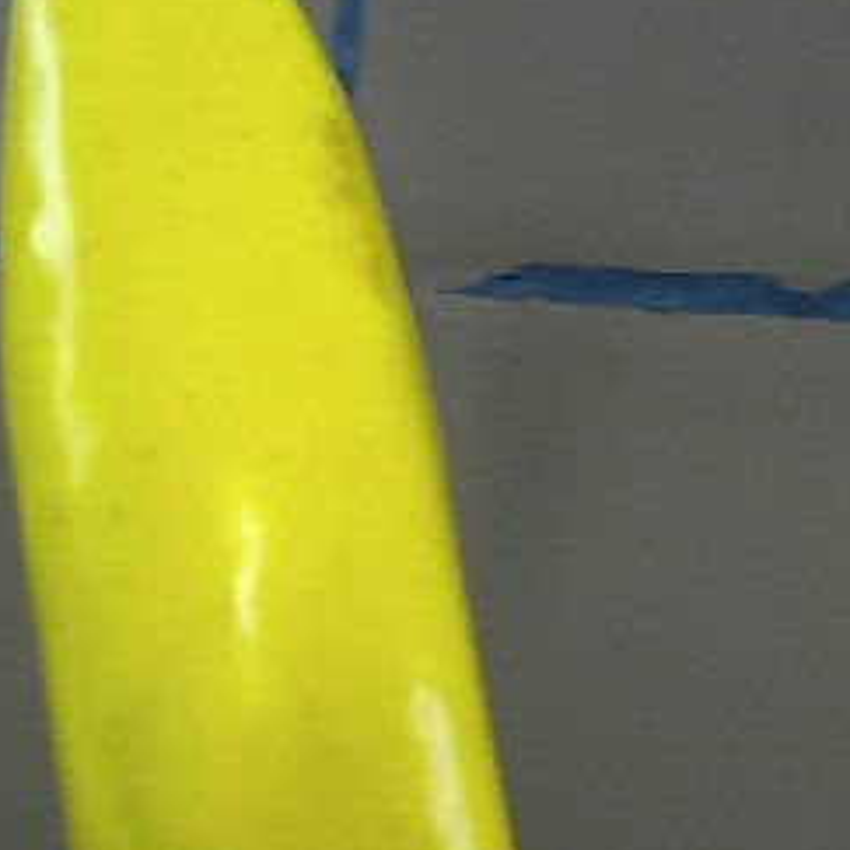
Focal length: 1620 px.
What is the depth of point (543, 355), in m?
0.414
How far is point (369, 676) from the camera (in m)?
0.124
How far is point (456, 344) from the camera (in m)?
0.428
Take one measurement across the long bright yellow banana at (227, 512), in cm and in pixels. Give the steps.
Physical size ≈ 3.6 cm
Endpoints: (28, 548), (441, 474)
Size in pixels = √((441 − 28)² + (548 − 474)²) = 420 px
